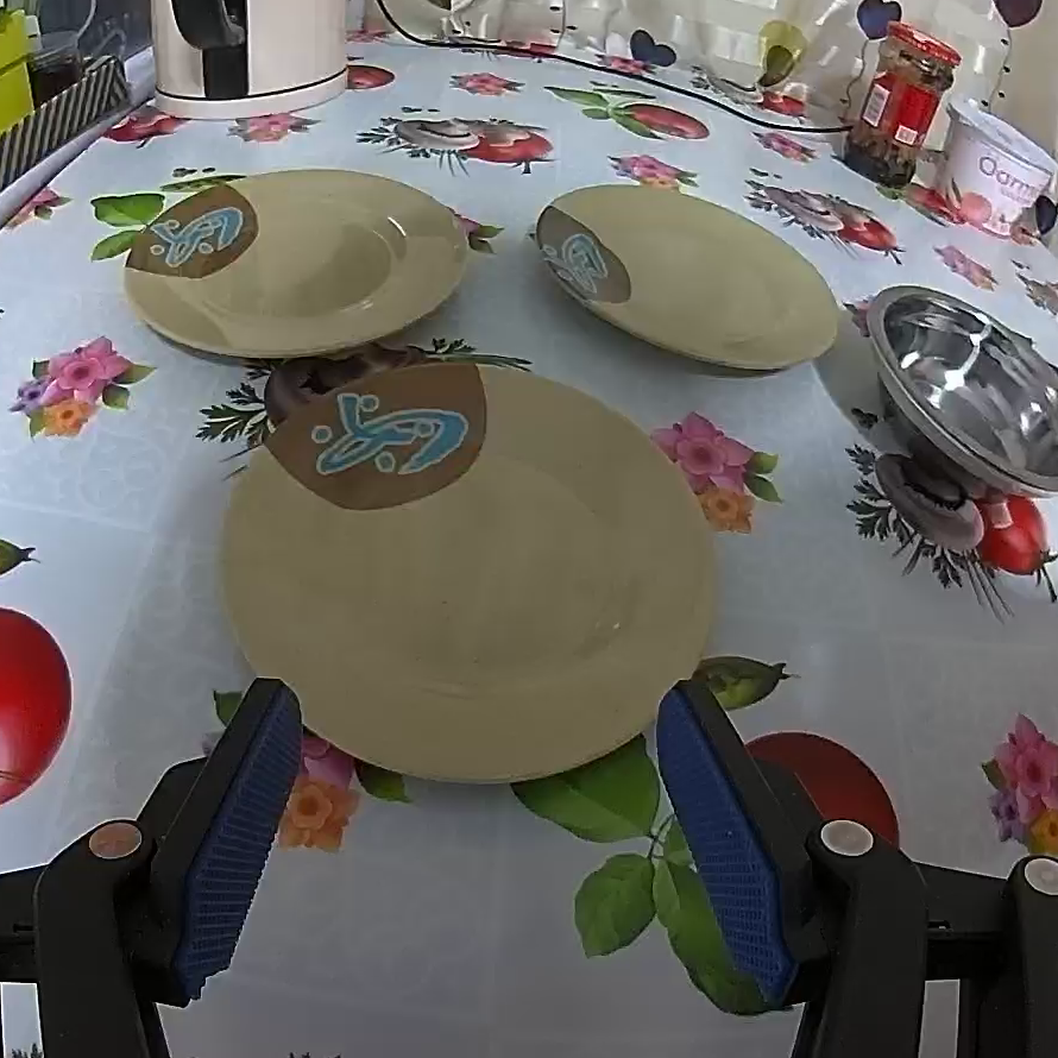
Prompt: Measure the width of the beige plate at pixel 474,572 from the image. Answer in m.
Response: about 0.146 meters

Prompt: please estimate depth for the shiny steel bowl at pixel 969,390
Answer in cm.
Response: about 29.8 centimeters

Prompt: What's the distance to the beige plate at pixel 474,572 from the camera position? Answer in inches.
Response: about 8.6 inches

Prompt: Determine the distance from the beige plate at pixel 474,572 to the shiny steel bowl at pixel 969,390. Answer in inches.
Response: about 10.6 inches

